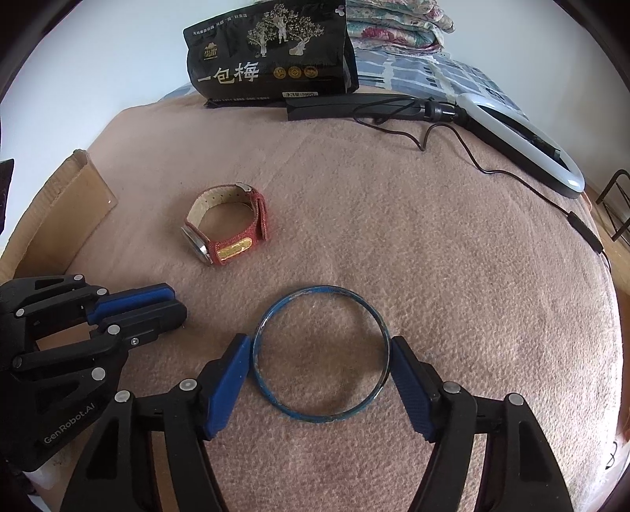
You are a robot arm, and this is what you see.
1. Tell me how far into the scene pixel (449,203) sits, measured from the camera. Give it in mm. Reply in plain English.
Roughly 164 millimeters from the viewpoint.
2. Can you tell how far pixel (121,168) is from the camera (mm)? Reply in plain English.
I'd say 229 millimeters.
3. What's the z-distance of pixel (158,126) from the camera (mm)? Reply in plain English.
Roughly 280 millimeters.
4. Is it pixel (398,303) or pixel (310,64) that's closer to the camera? Reply in plain English.
Pixel (398,303), I think.
5. What's the distance between pixel (310,64) and pixel (449,203) (mm)? Reply in plain English.
212 millimeters or so.
6. Depth-wise, which is further back, pixel (366,172) or pixel (345,101)? Reply in plain English.
Pixel (345,101) is farther.
7. Estimate how far pixel (398,303) lies from pixel (121,168) in the physical scene. Give it in mm. Reply in plain English.
Roughly 365 millimeters in a straight line.
